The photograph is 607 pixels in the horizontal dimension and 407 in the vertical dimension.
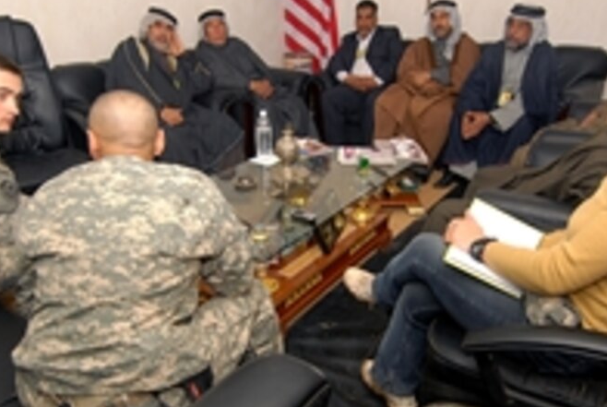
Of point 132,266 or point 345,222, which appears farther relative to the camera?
point 345,222

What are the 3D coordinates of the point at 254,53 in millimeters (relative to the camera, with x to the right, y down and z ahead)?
(-378, -1157, 3847)

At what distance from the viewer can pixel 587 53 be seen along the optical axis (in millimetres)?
3239

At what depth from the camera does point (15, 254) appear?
1.52 metres

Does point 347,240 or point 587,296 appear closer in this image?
point 587,296

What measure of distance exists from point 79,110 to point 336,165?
4.89 feet

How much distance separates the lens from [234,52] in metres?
3.71

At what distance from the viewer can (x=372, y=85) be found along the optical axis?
12.2ft

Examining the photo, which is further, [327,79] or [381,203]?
[327,79]

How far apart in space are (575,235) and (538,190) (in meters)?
0.92

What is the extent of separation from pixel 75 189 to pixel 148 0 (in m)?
2.90

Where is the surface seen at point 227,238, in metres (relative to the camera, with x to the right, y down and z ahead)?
(-0.17, 0.08, 1.11)

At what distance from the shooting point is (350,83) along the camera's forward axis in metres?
3.74

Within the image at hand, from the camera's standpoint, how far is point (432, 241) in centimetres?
133

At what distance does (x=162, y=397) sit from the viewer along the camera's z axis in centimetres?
104

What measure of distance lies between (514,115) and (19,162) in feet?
9.23

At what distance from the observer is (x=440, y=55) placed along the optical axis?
3.62 meters

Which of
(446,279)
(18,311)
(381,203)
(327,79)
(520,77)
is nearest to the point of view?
(446,279)

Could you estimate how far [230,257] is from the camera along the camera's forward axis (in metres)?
1.17

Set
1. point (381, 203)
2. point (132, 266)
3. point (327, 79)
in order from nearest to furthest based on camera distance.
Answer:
1. point (132, 266)
2. point (381, 203)
3. point (327, 79)

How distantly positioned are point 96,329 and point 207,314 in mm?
287

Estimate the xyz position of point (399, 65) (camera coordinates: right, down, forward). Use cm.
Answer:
(73, -103, 373)

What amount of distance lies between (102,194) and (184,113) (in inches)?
92.4
